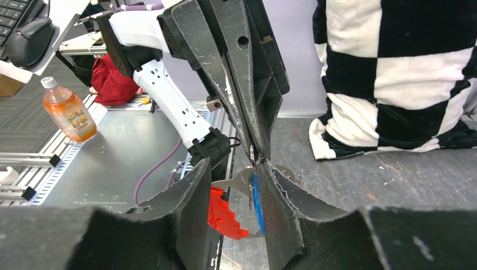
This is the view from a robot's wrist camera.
Would you mind estimating how wide the orange bottle near x=63, y=105 is?
Answer: 89 millimetres
wondering how long the orange bottle near x=63, y=105 is
Answer: 198 millimetres
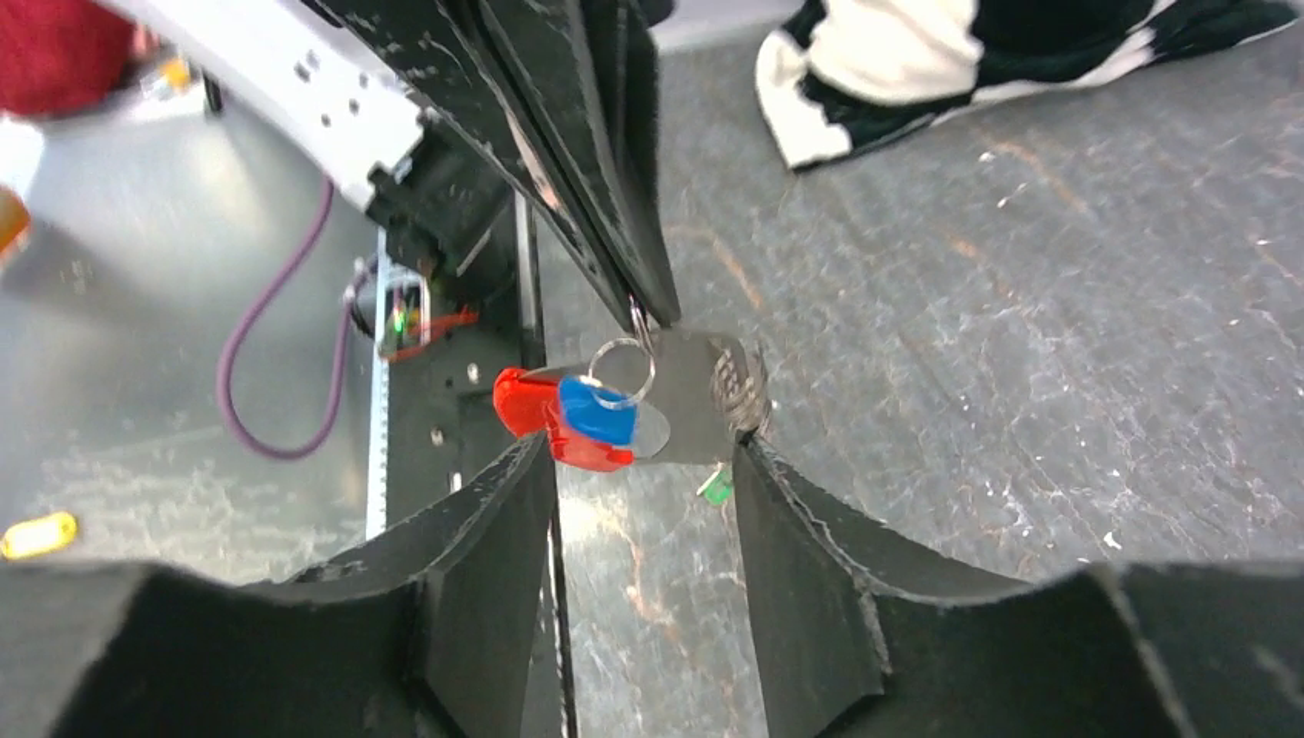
wondering how long the blue key near x=600, y=422 is
Answer: 22 millimetres
